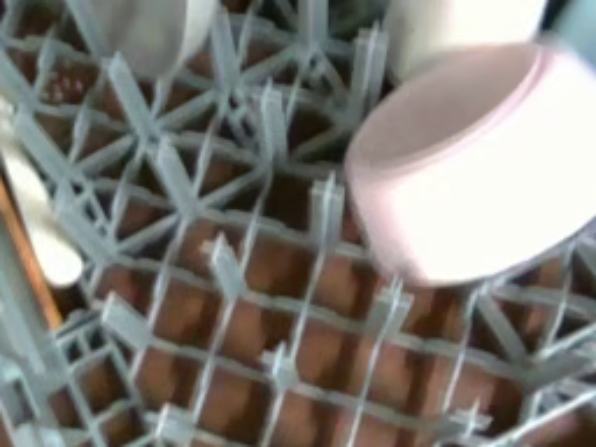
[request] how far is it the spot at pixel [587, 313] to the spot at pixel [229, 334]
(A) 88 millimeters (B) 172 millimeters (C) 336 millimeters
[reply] (B) 172 millimeters
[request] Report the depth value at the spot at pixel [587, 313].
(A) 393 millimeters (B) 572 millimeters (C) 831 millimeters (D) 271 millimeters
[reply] (A) 393 millimeters
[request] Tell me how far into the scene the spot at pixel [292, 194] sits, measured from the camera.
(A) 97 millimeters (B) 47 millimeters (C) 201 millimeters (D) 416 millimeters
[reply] (D) 416 millimeters
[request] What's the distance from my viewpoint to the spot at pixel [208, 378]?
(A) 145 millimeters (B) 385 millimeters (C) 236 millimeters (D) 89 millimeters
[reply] (B) 385 millimeters
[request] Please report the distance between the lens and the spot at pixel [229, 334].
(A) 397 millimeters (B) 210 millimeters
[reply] (A) 397 millimeters
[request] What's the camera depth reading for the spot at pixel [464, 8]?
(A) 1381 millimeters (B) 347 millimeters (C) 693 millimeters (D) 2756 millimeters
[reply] (B) 347 millimeters
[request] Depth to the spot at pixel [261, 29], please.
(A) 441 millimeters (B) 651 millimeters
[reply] (A) 441 millimeters
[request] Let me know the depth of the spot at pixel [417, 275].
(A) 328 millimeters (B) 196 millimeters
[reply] (A) 328 millimeters
